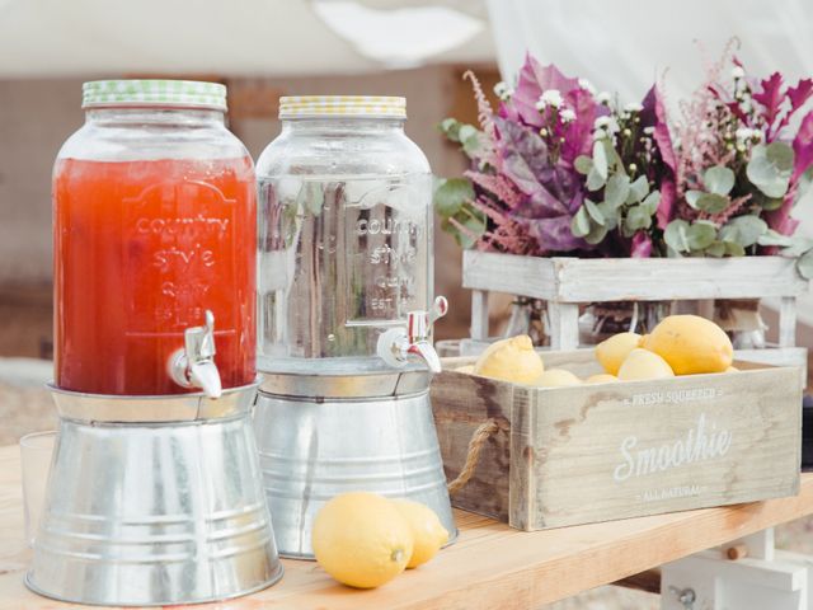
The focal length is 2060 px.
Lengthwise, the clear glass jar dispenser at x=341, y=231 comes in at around 0.26 meters.
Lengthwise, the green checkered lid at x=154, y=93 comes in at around 0.12 meters.
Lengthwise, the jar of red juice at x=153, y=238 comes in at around 0.27 meters.
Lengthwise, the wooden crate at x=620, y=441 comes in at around 0.37 meters.
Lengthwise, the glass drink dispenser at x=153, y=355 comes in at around 0.45 meters.
